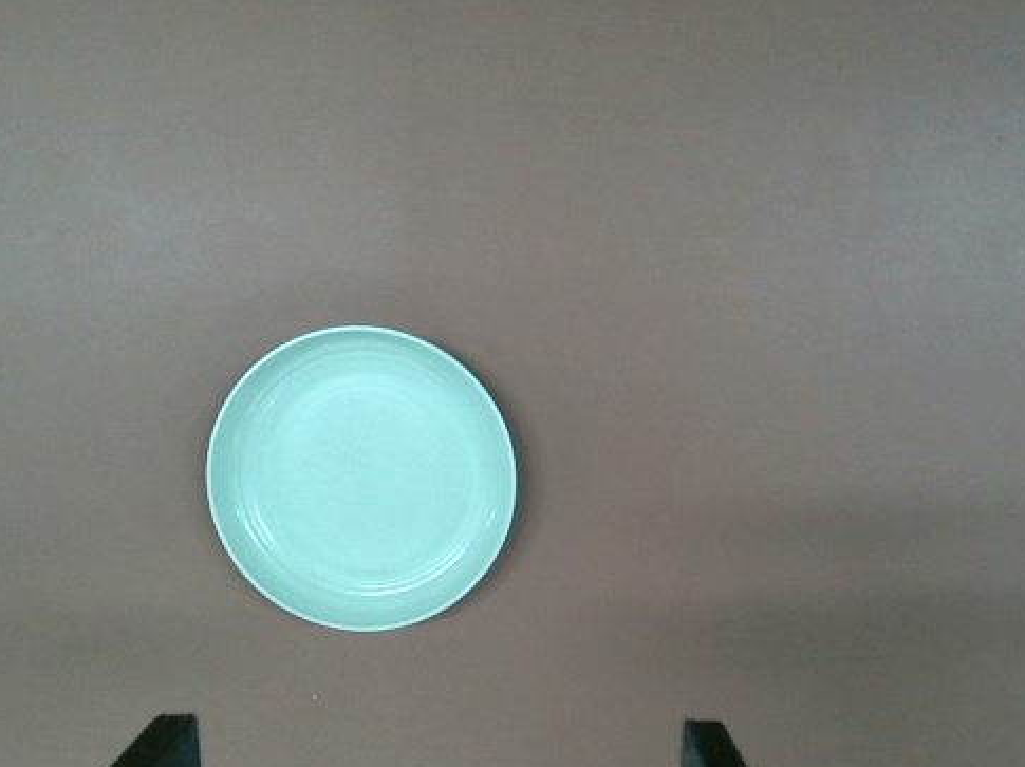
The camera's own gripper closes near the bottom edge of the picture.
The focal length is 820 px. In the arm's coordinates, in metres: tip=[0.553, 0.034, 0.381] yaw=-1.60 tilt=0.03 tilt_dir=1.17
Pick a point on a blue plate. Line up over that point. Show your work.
Blue plate: pixel (362, 457)
Where the gripper would land: (495, 474)
Gap right in the image ~ -0.088 m
Gap up in the image ~ 0.009 m
Image right, in the arm's axes = (cos(yaw), sin(yaw)) = (cos(-1.60), sin(-1.60)) = (-0.029, -1.000)
Image up, in the arm's axes = (-sin(yaw), cos(yaw)) = (1.000, -0.029)
Move = gap right * image right + gap up * image up = -0.088 * (-0.029, -1.000) + 0.009 * (1.000, -0.029) = (0.012, 0.088) m
New position = tip + move = (0.553, 0.034) + (0.012, 0.088) = (0.565, 0.122) m
Distance to move = sqrt(0.012**2 + 0.088**2) = 0.089 m
Already lined up (within 0.02 m)? 0.089 >= 0.02, so no
